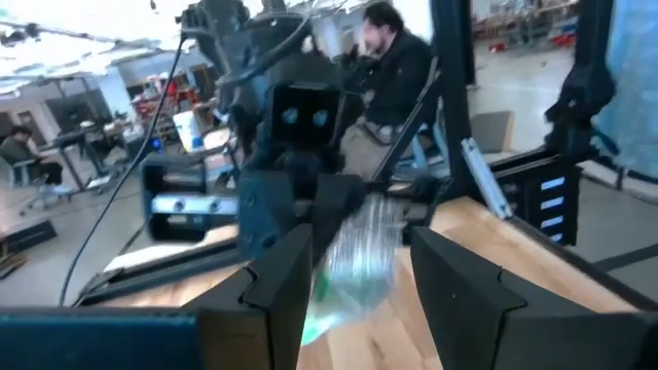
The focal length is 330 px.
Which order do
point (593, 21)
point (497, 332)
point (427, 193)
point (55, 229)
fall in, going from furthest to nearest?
point (55, 229) → point (593, 21) → point (427, 193) → point (497, 332)

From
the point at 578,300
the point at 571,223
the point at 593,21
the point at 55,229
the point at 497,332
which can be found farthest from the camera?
the point at 55,229

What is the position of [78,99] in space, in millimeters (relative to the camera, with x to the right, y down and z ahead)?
(-2910, -1025, 3789)

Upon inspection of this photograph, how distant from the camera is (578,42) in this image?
57.2 cm

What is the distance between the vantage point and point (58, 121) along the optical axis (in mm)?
3720

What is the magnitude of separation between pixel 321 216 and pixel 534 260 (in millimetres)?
378

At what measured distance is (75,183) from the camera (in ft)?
12.730

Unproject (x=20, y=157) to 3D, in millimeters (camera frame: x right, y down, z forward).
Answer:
(-3408, -333, 3605)

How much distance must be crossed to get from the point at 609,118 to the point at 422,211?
239.4 centimetres

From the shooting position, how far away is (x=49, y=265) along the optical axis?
2835 millimetres

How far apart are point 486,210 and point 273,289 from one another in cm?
58.7

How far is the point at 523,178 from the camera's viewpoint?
0.624 m

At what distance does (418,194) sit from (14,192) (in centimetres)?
490.9

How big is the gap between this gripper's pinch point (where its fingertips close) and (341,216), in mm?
83

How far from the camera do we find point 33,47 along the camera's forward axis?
3494mm

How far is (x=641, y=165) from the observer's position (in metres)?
1.848

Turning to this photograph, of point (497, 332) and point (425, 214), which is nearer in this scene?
point (497, 332)

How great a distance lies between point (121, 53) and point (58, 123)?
1.066 metres

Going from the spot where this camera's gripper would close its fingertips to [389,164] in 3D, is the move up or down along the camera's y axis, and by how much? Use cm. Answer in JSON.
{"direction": "up", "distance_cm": 6.0}

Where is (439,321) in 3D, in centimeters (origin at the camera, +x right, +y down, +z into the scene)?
(2.8, 3.4, 8.5)

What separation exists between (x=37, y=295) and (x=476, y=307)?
10.793 feet

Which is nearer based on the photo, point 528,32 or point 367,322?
point 367,322

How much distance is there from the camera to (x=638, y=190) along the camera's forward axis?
190.0cm

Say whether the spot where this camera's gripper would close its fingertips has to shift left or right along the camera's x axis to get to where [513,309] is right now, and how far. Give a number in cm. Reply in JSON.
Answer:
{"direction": "right", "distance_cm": 2.2}

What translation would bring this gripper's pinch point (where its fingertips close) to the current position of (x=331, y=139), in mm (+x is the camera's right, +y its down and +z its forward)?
(-10, -51, 107)

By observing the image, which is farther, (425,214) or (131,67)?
(131,67)

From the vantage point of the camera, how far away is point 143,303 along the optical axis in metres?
0.564
